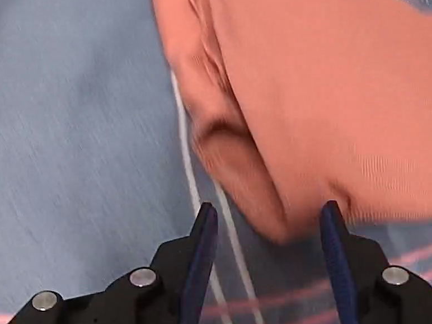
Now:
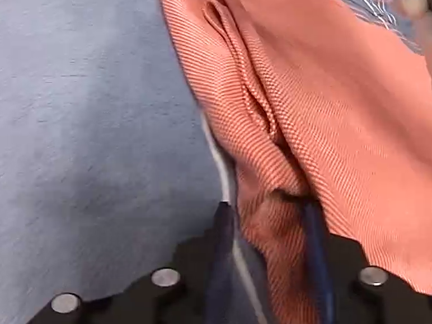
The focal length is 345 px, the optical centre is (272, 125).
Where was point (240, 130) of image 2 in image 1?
[194, 84]
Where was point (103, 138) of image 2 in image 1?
[92, 99]
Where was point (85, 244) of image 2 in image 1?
[69, 166]
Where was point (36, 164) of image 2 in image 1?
[43, 118]
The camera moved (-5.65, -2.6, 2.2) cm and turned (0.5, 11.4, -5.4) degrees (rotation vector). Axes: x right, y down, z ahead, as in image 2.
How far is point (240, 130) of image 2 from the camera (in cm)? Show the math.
Same point in image 1: (194, 84)
Lens distortion: small
Without the rotation = (194, 84) rotated by (-0.5, -11.4, 5.4) degrees = (122, 73)
Parallax in x = 122 - 240 = -118 px
Pixels from centre = 122 - 272 = -150 px
Depth = (focal length · move right - pixels from centre · move ahead) / parallax = (345 · (-5.65) - (-150) · 2.2) / (-118) = (-1949.25 - (-330)) / (-118) = -1619.25 / (-118) = 13.7 cm
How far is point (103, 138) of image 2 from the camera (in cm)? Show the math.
Same point in image 1: (92, 99)
Lens distortion: too large to triangulate
Depth by eye ≈ 11.1 cm
